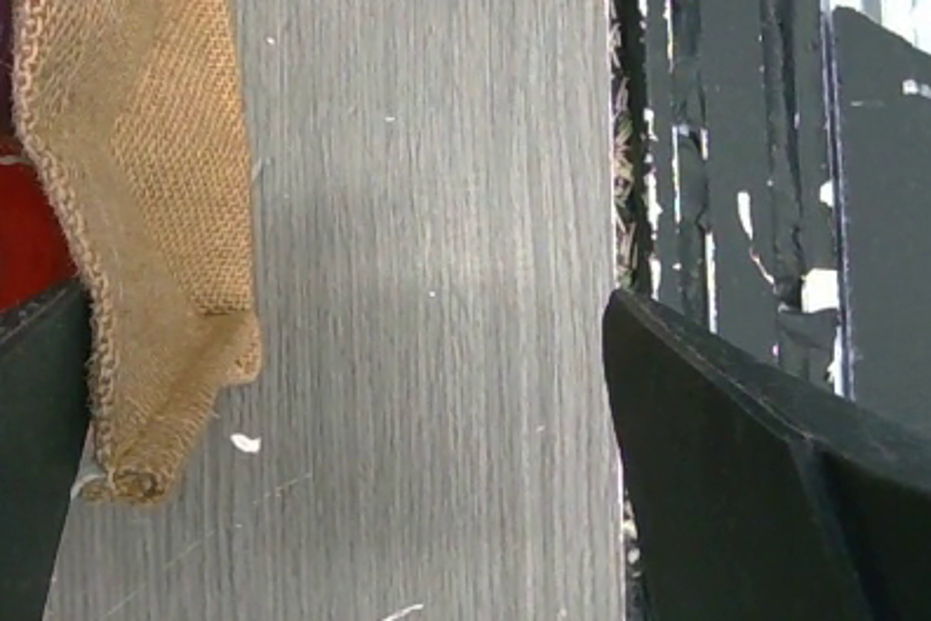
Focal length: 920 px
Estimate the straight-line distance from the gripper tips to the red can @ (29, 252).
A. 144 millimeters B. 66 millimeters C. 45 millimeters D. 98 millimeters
B

